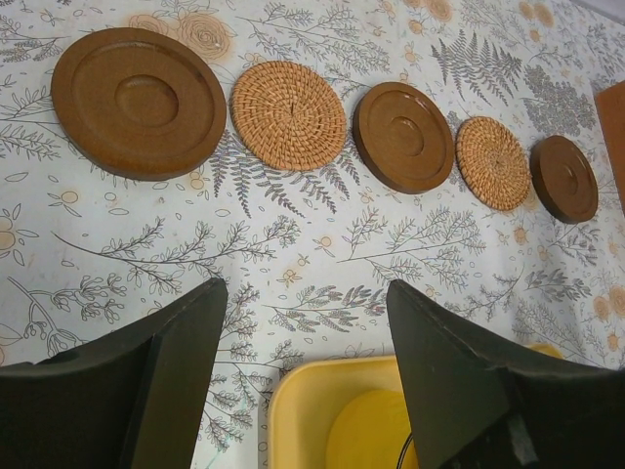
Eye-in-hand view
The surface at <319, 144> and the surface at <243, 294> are 13.6 cm apart.
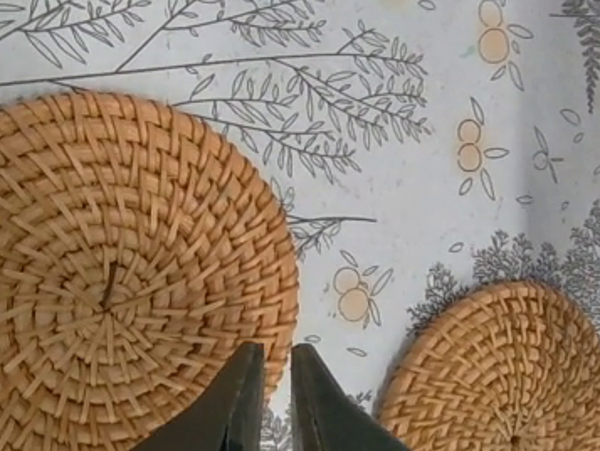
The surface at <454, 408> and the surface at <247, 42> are 12.3 cm apart.
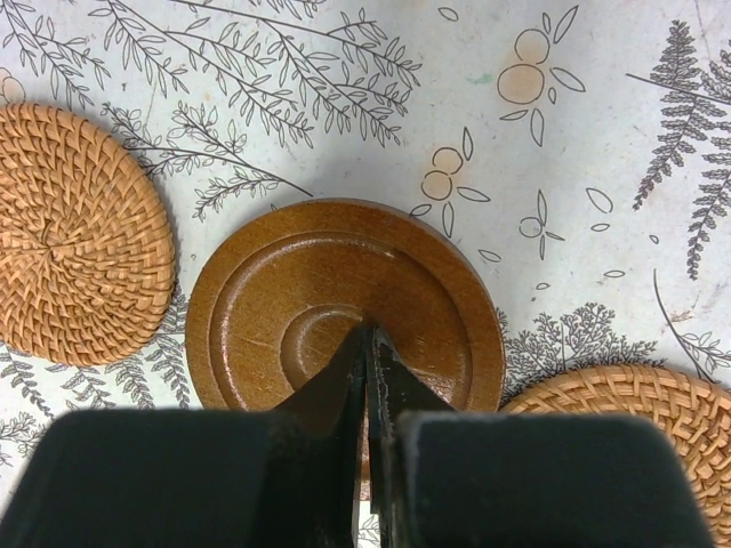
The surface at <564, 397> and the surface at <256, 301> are 10.6 cm apart.
